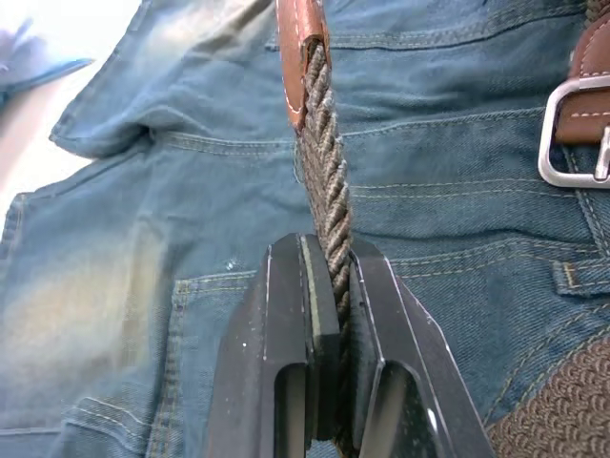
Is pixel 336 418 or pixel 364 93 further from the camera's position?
pixel 364 93

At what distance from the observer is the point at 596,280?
0.135 metres

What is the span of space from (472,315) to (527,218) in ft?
0.154

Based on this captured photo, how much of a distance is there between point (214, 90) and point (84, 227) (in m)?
0.164

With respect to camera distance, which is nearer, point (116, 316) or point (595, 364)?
point (595, 364)

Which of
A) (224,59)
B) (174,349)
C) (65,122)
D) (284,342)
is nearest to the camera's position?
(284,342)

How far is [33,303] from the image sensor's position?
31.7cm

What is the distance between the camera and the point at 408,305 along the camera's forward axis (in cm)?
6.4

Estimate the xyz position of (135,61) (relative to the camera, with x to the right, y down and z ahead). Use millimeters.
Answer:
(-180, -181, 407)

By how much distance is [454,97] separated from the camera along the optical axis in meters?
0.198

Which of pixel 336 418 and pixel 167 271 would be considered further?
pixel 167 271

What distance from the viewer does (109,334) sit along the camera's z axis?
10.06 inches

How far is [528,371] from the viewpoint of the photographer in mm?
134

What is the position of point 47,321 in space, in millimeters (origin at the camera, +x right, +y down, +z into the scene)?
(-203, 74, 298)

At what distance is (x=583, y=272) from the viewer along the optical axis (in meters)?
0.138

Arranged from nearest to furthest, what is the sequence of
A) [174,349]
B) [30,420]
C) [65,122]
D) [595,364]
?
[595,364] → [174,349] → [30,420] → [65,122]

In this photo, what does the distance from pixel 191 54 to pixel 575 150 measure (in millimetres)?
309

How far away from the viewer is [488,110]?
185 millimetres

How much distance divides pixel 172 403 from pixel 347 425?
0.176 metres

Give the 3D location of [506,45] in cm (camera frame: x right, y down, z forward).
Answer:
(10.8, -9.6, 19.5)

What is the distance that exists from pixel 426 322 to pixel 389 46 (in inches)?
8.95

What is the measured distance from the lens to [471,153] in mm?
181

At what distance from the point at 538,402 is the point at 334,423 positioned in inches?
3.95
